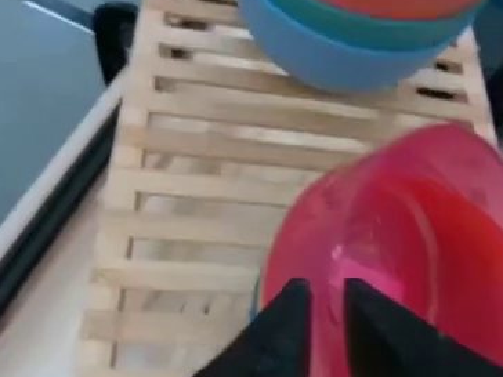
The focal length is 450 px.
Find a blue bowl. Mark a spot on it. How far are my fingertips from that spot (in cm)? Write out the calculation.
Where the fingertips would meet: at (327, 299), depth: about 11.0 cm
Blue bowl: at (339, 66), depth: about 23.9 cm
Forward = object depth - fingertip depth = 23.9 - 11.0 = 12.9 cm
Right of the fingertips: about 1.8 cm
Down from the fingertips: about -10.2 cm
Total distance = sqrt(forward^2 + right^2 + down^2) = sqrt(12.9^2 + 1.8^2 + (-10.2)^2) = 16.5 cm
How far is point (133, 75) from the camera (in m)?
0.28
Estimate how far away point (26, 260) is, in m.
0.39
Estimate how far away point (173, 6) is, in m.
0.30
